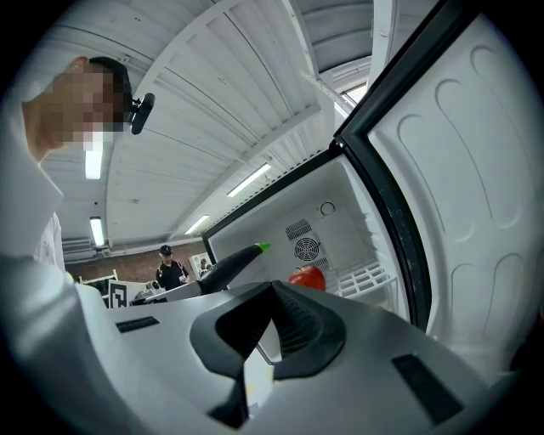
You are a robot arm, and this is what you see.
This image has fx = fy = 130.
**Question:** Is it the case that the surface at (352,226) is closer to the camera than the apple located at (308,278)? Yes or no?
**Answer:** no

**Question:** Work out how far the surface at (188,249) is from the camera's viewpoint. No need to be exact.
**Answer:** around 4134 mm

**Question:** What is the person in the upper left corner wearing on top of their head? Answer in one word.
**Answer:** Cap

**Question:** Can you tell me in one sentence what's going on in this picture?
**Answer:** A gripper is in front of an open white fridge with a round red item inside and a dark eggplant with a green tip nearby, while a person leans in at the left and another person in dark clothes is in the background.

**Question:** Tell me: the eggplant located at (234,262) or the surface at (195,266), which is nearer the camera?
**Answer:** the eggplant located at (234,262)

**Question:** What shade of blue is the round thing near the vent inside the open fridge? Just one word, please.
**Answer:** Red

